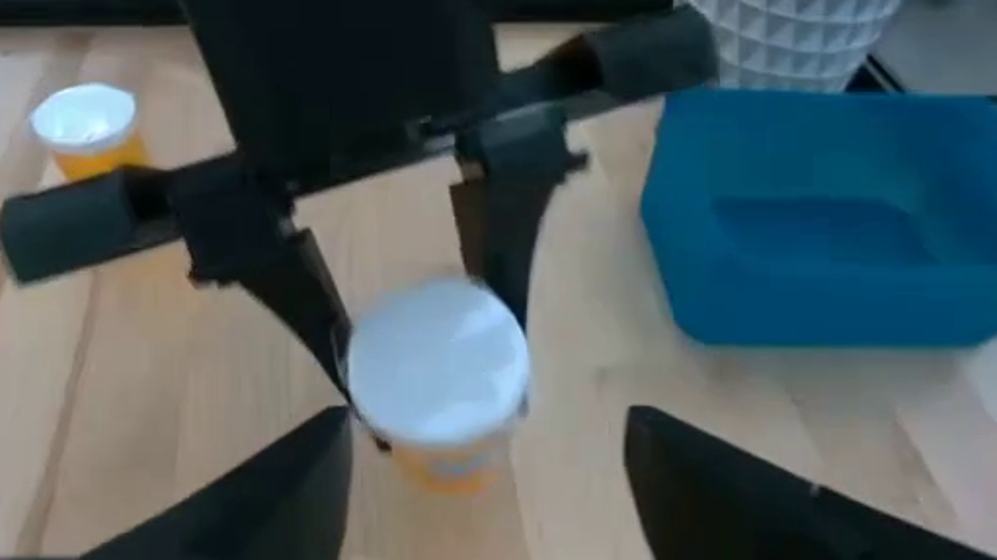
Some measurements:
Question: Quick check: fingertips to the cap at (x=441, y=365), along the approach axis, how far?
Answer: The cap at (x=441, y=365) lies ahead of the gripper tips, along the gripper axis, by 49 mm.

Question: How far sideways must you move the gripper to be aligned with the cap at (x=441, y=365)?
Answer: Measured sideways from the fingers, the position of the cap at (x=441, y=365) is 7 mm left.

